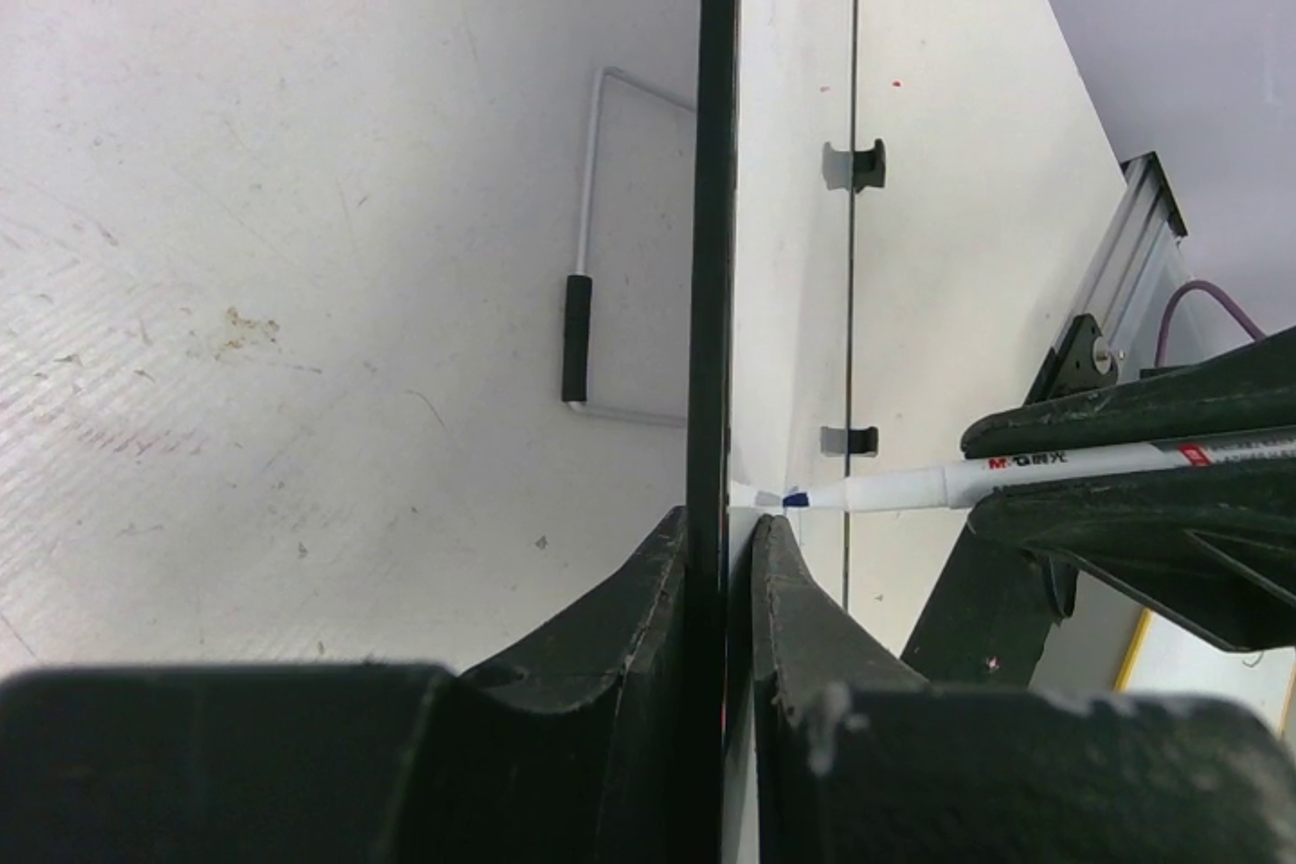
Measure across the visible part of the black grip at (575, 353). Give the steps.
Real size ≈ 5.3 cm
Endpoints: (574, 400), (579, 274)
Size in pixels = √((579 − 574)² + (400 − 274)²) = 126 px
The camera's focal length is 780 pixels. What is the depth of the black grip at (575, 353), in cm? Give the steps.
Depth = focal length × real size / size in pixels = 780 × 5.3 / 126 = 32.8 cm
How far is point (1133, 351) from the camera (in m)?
0.674
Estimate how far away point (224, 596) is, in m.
0.243
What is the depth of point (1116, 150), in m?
0.715
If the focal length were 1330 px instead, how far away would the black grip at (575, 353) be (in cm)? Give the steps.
Depth = focal length × real size / size in pixels = 1330 × 5.3 / 126 = 55.9 cm
